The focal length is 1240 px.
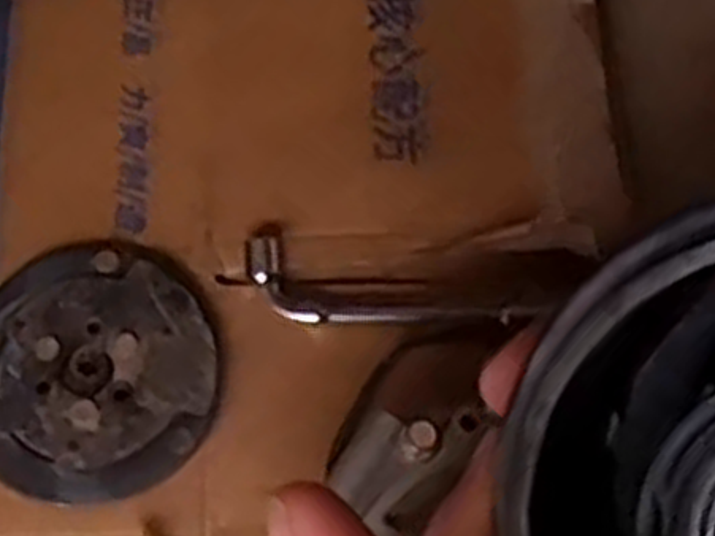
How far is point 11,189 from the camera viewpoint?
51.2 cm

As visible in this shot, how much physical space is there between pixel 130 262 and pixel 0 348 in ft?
0.198

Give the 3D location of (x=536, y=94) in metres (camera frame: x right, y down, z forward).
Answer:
(0.077, -0.074, 0.534)

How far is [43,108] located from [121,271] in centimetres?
9.0

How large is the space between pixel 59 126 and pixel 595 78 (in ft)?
0.763

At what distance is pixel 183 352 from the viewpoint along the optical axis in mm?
475

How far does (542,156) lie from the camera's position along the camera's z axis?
0.523 m

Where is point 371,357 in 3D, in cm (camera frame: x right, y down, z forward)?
(0.6, 3.5, 48.6)

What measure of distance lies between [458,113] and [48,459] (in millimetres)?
222

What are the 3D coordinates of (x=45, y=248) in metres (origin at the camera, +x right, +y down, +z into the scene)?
(-0.128, -0.008, 0.502)

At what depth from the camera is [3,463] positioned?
1.506 ft

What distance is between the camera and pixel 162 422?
464 millimetres

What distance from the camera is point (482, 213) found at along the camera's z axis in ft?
1.680

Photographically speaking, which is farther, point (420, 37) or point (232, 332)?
point (420, 37)

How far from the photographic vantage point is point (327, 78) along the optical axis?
533 mm

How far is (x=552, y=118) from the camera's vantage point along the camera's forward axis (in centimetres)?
53.0

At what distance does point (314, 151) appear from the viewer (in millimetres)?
519

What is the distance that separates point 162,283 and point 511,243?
14.2 centimetres

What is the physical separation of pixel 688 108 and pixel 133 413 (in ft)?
0.942

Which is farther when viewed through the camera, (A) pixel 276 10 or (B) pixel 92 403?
(A) pixel 276 10
